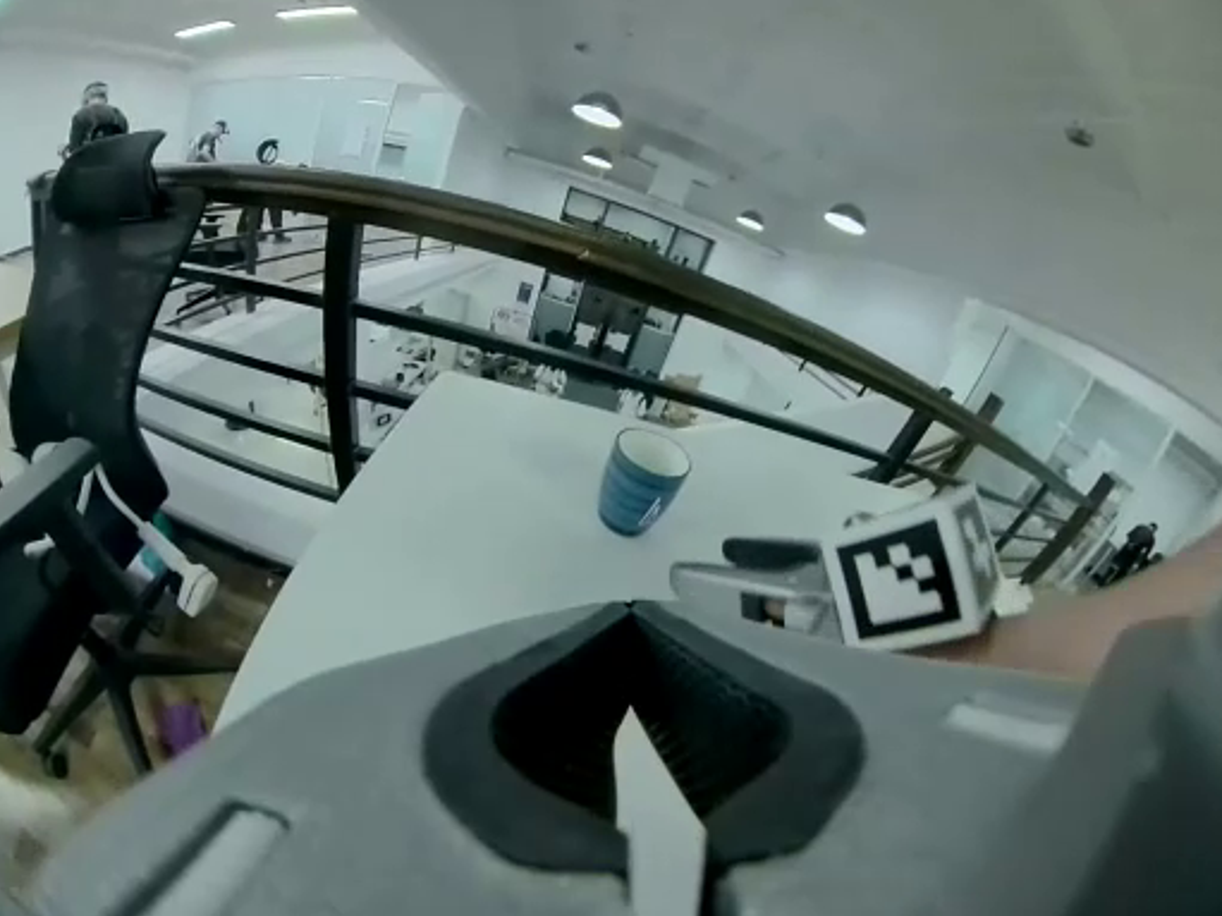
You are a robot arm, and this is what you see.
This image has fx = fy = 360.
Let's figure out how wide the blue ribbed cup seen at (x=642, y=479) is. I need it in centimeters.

6.7 cm

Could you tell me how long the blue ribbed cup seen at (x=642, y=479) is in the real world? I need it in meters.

0.104 m

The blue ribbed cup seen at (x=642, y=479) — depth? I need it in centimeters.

32.4 cm

